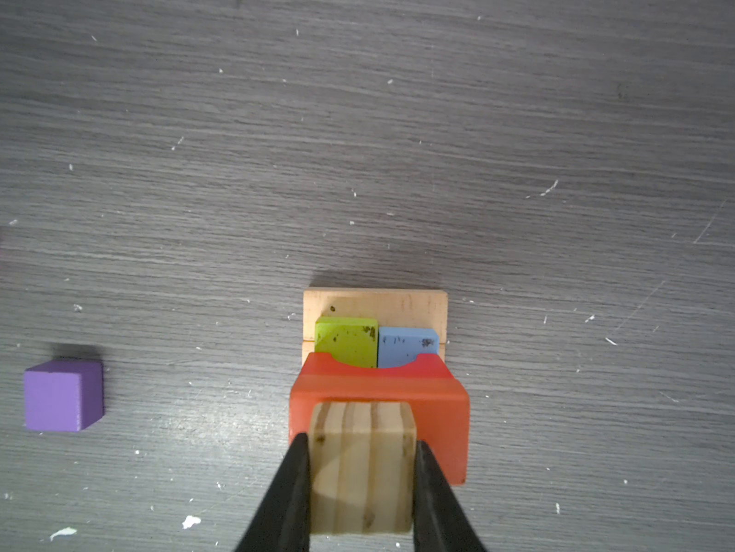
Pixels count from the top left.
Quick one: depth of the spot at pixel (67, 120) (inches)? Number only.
6.6
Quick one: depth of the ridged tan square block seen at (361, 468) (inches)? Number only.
3.2
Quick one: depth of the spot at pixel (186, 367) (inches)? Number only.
7.0
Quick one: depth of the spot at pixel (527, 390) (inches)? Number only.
6.9
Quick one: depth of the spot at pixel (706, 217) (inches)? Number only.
6.5
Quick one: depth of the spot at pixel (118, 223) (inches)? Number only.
6.7
